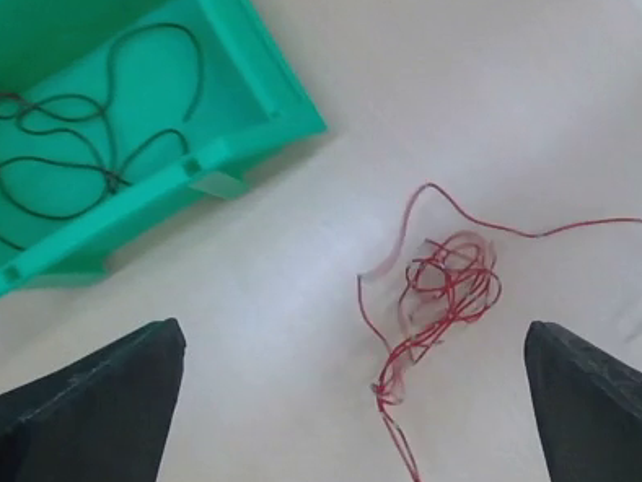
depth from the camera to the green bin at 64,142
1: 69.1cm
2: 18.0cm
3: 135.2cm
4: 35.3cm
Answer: 4: 35.3cm
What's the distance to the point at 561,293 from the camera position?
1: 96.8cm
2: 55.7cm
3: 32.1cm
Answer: 3: 32.1cm
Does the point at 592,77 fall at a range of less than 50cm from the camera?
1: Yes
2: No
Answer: 1: Yes
